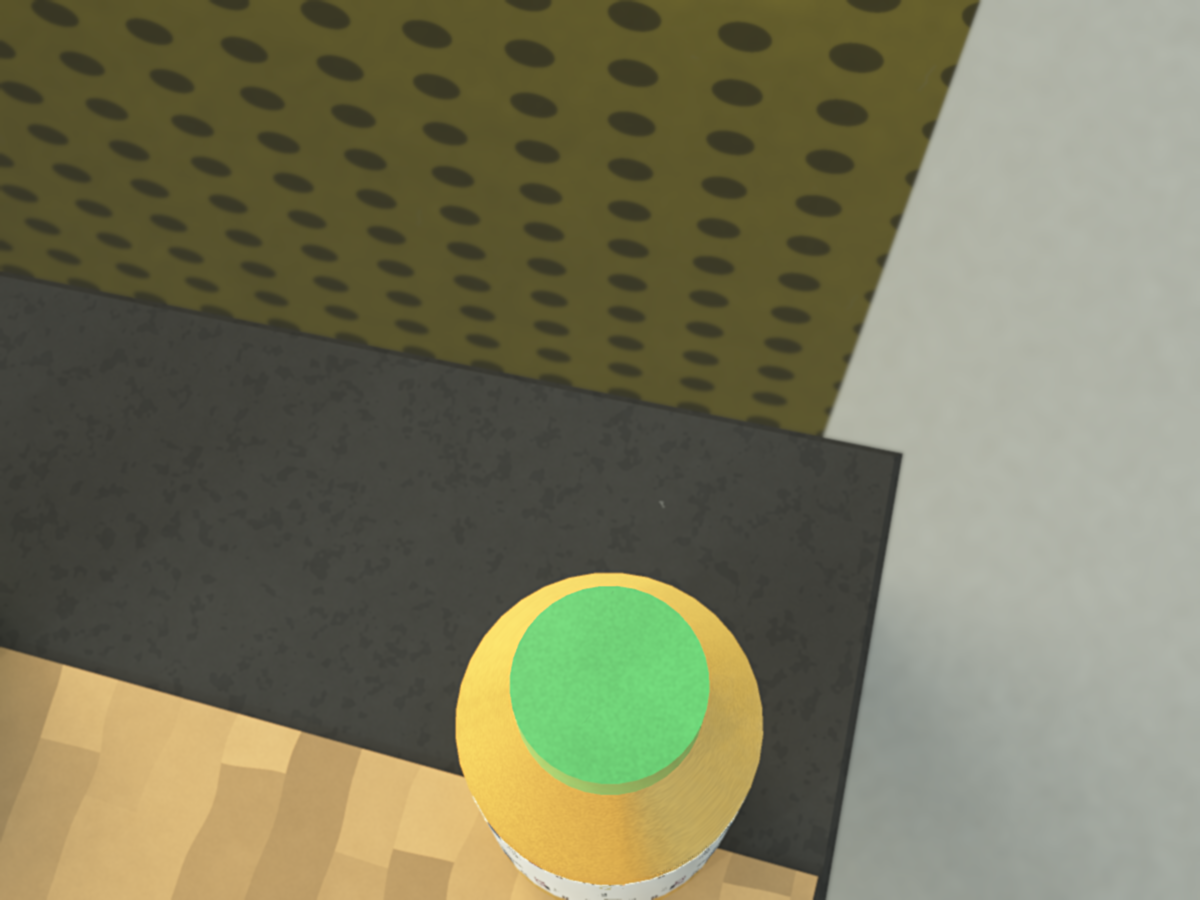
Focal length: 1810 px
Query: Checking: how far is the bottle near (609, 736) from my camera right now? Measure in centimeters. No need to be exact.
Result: 27 centimeters
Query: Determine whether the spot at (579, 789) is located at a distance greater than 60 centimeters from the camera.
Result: No
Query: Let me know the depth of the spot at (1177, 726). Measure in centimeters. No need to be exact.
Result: 121 centimeters
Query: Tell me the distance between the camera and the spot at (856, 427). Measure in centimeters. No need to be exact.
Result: 127 centimeters
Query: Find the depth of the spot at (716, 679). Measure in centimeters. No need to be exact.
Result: 29 centimeters
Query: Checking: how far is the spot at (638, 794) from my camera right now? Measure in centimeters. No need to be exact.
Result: 28 centimeters
